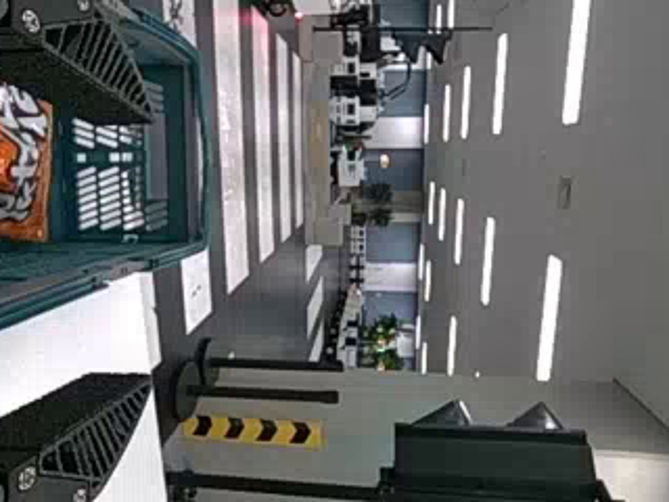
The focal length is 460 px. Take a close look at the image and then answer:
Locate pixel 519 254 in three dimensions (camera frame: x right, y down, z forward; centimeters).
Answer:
(206.1, 3.4, 511.8)

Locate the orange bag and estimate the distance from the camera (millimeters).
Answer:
[3, 157], 294 millimeters

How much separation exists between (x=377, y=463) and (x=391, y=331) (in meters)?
8.55

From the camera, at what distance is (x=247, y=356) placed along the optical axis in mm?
3886

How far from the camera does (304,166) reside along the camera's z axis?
21.716ft

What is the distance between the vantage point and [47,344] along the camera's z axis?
1.508 feet

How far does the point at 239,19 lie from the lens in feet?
11.28

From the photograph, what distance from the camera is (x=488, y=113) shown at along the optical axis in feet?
21.85

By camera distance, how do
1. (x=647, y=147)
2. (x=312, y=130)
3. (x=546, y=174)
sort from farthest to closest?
(x=312, y=130)
(x=546, y=174)
(x=647, y=147)

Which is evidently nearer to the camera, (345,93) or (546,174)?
(546,174)

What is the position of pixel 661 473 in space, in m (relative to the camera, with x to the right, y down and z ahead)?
(1.642, 1.121, 2.316)

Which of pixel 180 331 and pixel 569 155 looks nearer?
pixel 180 331

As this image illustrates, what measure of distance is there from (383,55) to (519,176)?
18.463ft

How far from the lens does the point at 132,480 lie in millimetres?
627

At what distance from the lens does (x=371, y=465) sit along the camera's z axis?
250.3 cm

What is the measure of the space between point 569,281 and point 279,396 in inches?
105.31

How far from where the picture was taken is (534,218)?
15.395 feet

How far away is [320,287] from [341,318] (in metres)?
2.03
